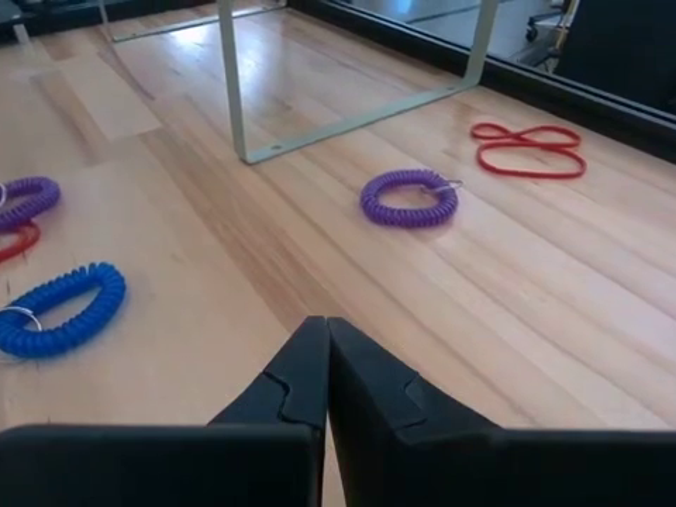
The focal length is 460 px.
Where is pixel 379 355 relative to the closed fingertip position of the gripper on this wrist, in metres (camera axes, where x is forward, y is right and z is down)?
(-0.026, 0.009, -0.001)

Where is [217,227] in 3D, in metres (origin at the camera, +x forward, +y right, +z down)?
(0.246, -0.067, -0.014)

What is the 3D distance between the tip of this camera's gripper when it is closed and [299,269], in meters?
0.117

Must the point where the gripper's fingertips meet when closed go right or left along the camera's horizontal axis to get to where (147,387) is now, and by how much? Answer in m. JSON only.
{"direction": "left", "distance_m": 0.073}

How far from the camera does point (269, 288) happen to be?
214 millimetres

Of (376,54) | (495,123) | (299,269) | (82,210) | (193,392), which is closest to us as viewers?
(193,392)

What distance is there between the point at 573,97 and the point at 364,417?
1.149 feet

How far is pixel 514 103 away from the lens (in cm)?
37.5

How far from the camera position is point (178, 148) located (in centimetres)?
30.9

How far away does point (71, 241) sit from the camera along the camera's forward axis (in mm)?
231

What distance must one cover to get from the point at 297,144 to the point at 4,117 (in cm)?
24.4

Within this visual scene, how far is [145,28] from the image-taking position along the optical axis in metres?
0.510

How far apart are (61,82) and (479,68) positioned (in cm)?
36.9

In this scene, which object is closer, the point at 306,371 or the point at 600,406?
the point at 306,371

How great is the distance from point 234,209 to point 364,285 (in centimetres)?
9.1

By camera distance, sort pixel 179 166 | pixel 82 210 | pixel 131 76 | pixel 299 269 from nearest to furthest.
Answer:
pixel 299 269, pixel 82 210, pixel 179 166, pixel 131 76

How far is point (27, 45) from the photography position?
46.6 cm

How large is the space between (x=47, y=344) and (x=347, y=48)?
404mm

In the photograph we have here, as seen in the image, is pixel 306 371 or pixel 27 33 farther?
pixel 27 33

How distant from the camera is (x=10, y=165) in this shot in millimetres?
287

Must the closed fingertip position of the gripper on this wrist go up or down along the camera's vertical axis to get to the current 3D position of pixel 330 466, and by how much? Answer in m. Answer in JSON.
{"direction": "down", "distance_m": 0.053}

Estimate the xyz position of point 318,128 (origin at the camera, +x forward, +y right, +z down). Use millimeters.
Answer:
(335, -15, -91)

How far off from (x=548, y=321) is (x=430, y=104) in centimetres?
22.1

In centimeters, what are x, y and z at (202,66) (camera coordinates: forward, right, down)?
(42.3, -13.0, -17.8)

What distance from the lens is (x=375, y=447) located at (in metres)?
0.067

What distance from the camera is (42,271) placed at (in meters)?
0.214

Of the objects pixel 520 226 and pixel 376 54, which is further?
pixel 376 54
